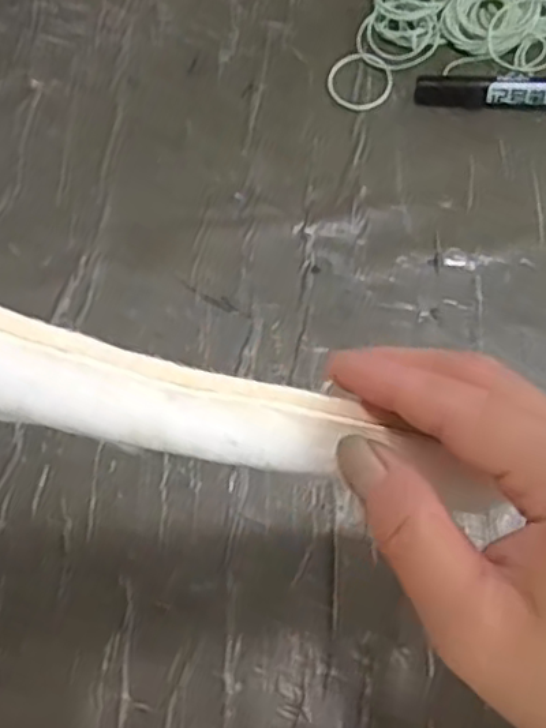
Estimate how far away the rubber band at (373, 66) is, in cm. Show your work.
Edges: (326, 82), (393, 82)
Actual span ≈ 4.2 cm
Apparent span = 393 - 326 = 67 px
Focal length ≈ 810 px
Depth = focal length × actual span / apparent span = 810 × 4.2 / 67 = 50.8 cm
